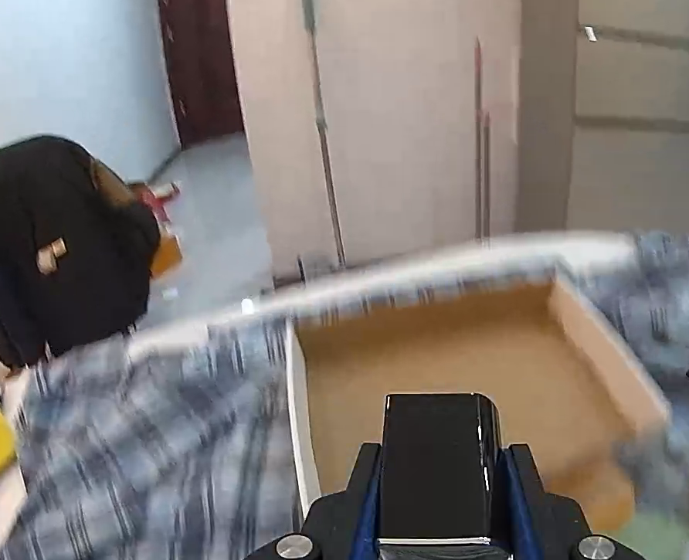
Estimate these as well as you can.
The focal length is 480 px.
Q1. how far away is pixel (190,153) from the camera in this shot
[A] 6.1 metres
[B] 4.1 metres
A1. [B] 4.1 metres

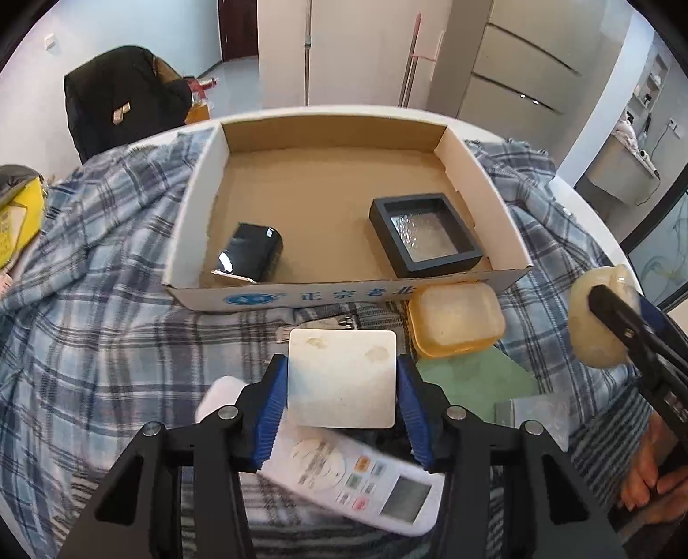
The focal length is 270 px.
Q2. how far away is pixel (410,484) from the camera in this shot
Measure in m. A rough figure will do.
A2. 0.1 metres

